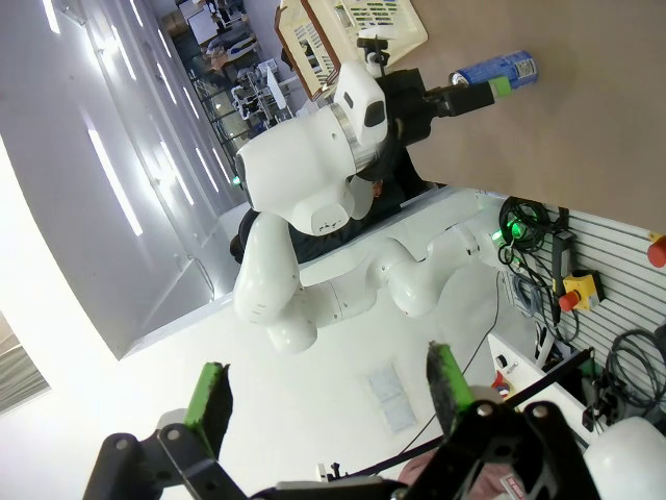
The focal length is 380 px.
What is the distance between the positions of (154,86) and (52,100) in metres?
3.01

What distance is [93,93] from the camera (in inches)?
127.36

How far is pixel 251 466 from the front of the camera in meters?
1.73

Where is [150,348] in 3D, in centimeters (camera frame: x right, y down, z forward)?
(-94.2, 45.5, 173.4)

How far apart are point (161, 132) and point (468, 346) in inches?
195.20

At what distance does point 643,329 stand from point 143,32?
292.54 inches

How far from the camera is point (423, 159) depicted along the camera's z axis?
3.293 feet

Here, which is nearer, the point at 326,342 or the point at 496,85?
the point at 496,85

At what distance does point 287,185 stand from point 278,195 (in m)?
0.01

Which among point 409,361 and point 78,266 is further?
point 78,266

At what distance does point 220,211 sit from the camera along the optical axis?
577.6 centimetres

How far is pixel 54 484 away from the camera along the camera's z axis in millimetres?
1816

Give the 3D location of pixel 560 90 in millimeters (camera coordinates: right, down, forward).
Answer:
(311, -232, 407)

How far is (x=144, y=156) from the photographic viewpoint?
3900 mm

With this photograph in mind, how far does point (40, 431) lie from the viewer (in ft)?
5.78

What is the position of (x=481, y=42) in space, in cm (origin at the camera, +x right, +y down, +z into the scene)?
(24.2, -35.5, 50.3)

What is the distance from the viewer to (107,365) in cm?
177.7

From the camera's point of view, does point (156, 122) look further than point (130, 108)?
Yes

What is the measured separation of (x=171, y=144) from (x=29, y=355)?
13.152 feet

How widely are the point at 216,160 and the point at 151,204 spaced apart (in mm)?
3079

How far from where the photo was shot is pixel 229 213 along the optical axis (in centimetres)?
558.4

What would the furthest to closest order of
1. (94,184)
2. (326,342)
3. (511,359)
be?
1. (94,184)
2. (326,342)
3. (511,359)

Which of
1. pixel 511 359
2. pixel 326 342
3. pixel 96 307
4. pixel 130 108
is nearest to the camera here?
pixel 511 359
